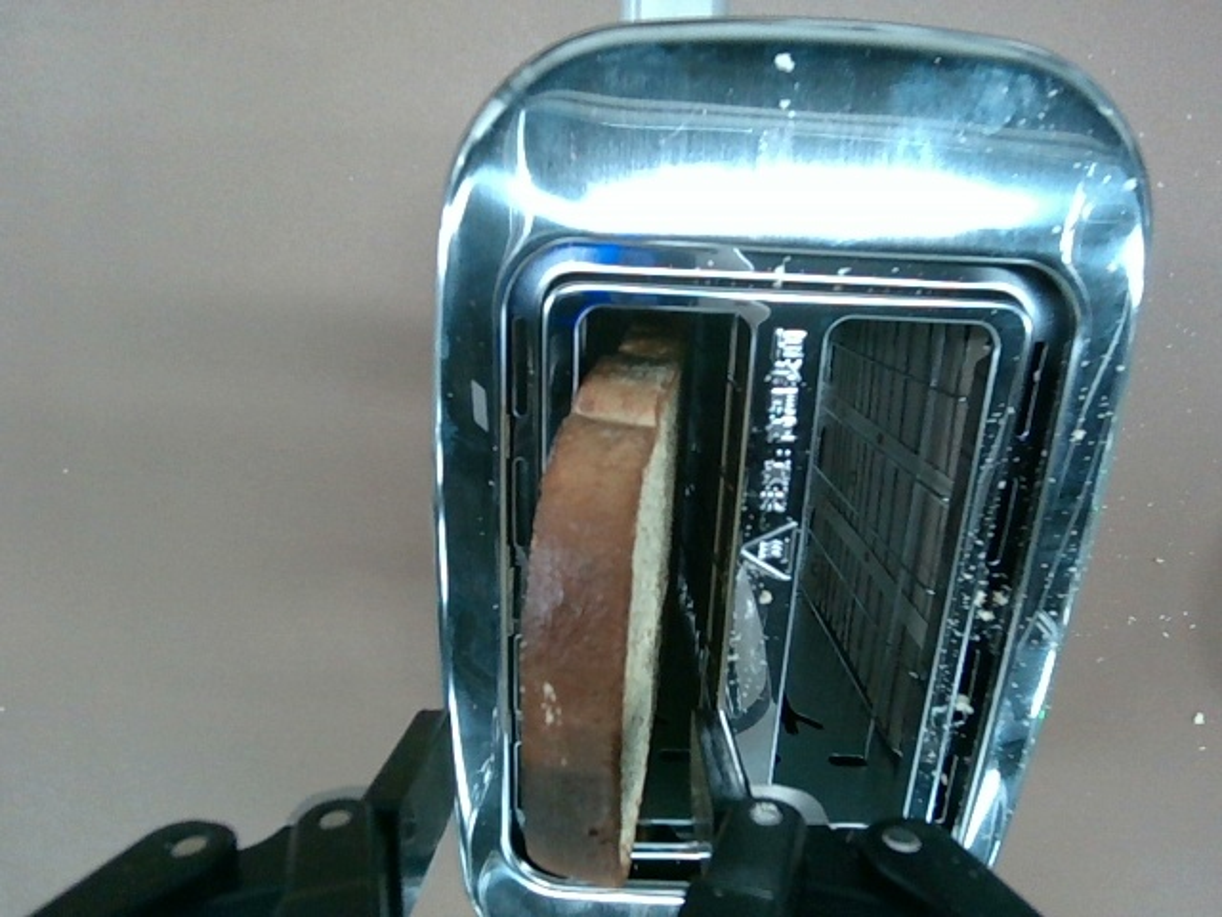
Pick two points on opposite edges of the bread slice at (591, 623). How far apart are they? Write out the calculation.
True span ≈ 10.9 cm
Opposite edges: (565, 875), (621, 349)
Span in the image = √((621 − 565)² + (875 − 349)²) = 529 px
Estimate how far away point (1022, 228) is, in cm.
14.5
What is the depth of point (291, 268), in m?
0.325
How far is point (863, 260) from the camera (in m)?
0.147
